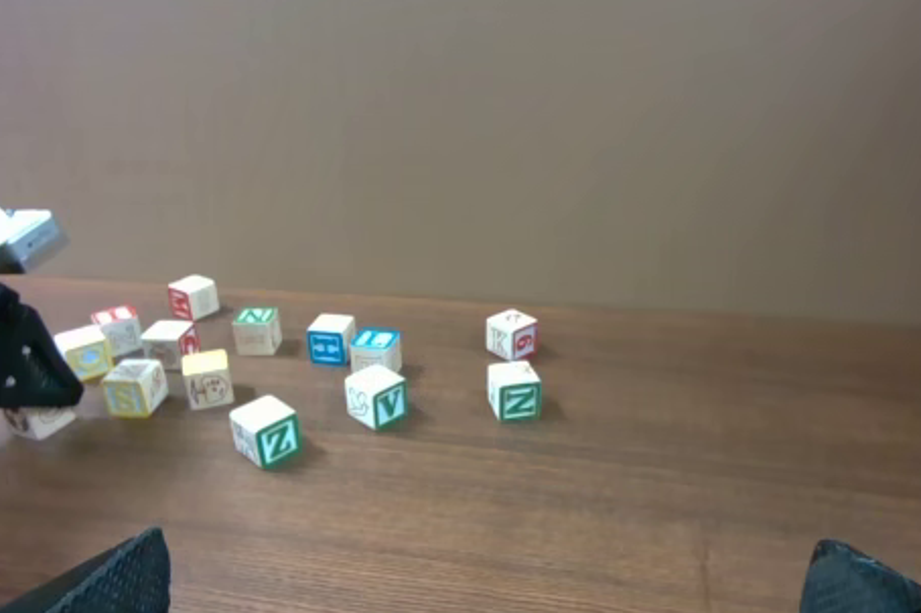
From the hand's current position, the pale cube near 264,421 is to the left.
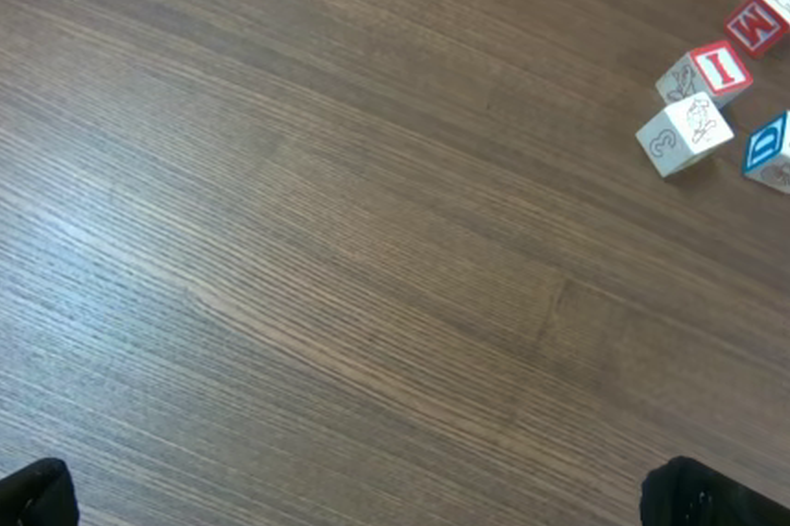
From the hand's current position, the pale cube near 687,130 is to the right.
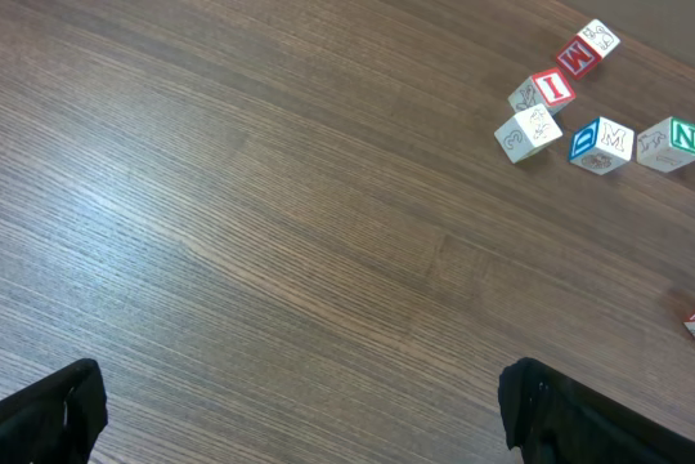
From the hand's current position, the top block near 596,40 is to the right.
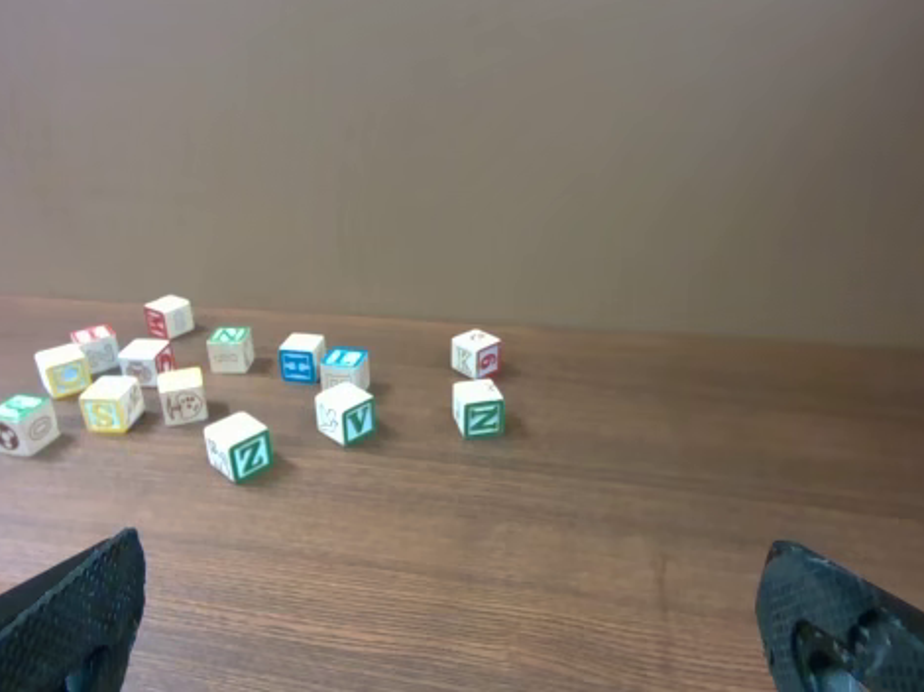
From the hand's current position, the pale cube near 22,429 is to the left.
